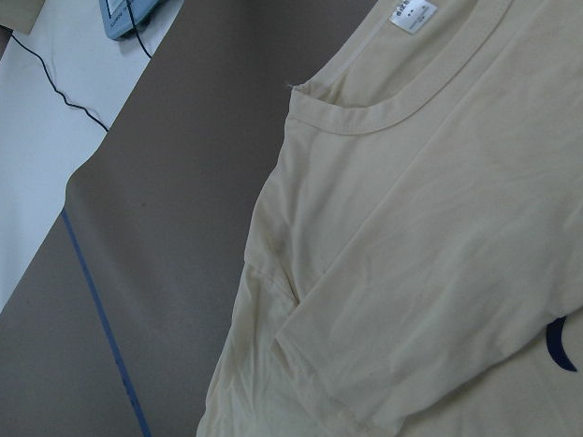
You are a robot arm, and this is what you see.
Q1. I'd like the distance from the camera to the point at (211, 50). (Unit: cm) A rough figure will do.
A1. Roughly 39cm from the viewpoint.

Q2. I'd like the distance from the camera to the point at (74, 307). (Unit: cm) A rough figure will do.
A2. Roughly 49cm from the viewpoint.

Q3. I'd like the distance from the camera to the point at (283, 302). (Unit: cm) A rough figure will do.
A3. Roughly 31cm from the viewpoint.

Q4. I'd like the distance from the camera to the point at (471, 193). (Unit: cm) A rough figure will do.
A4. Roughly 24cm from the viewpoint.

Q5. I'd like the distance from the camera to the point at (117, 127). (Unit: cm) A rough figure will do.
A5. Roughly 47cm from the viewpoint.

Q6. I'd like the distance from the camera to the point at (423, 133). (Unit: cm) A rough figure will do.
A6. Roughly 26cm from the viewpoint.

